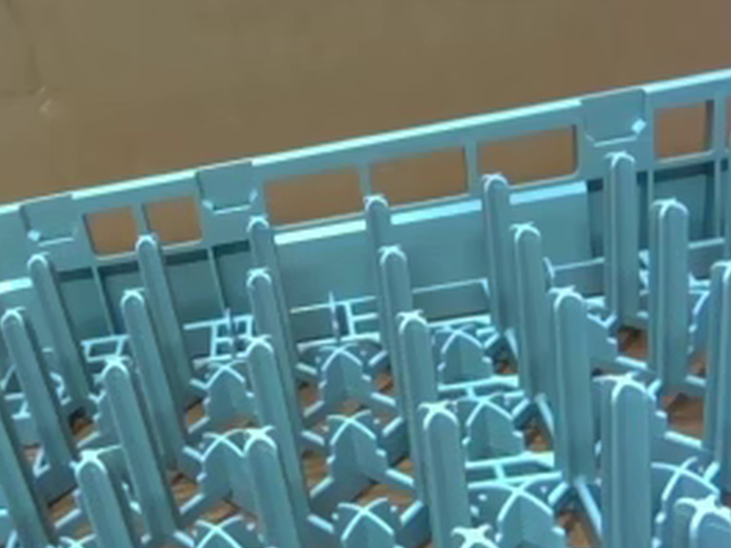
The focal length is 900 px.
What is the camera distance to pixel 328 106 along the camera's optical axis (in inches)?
23.04

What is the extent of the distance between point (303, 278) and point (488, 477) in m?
0.156

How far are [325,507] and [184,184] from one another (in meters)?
0.180

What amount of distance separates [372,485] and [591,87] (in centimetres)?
32.9

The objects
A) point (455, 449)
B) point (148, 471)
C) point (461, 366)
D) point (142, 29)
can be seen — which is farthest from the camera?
point (142, 29)

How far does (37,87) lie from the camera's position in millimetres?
559

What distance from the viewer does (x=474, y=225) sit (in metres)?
0.469

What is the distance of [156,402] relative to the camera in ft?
1.248

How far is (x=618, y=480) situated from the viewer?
28.4cm

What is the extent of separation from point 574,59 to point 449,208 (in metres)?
0.177

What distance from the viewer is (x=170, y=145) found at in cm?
58.6

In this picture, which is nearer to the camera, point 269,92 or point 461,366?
point 461,366

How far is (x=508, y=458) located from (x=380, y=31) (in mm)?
303

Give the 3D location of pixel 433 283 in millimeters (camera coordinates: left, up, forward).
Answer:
(-32, -5, 480)

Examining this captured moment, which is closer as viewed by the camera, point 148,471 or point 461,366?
point 148,471

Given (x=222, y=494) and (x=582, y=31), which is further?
(x=582, y=31)

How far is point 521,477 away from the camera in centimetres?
36.1

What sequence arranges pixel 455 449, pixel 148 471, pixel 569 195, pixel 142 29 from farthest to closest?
pixel 142 29 → pixel 569 195 → pixel 148 471 → pixel 455 449

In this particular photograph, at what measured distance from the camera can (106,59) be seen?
21.87 inches

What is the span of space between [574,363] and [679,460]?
2.78 inches

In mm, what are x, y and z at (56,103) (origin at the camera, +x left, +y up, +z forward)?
(203, 113, 565)

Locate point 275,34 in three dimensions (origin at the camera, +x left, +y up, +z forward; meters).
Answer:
(0.057, 0.149, 0.560)

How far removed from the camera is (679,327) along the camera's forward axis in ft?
1.290
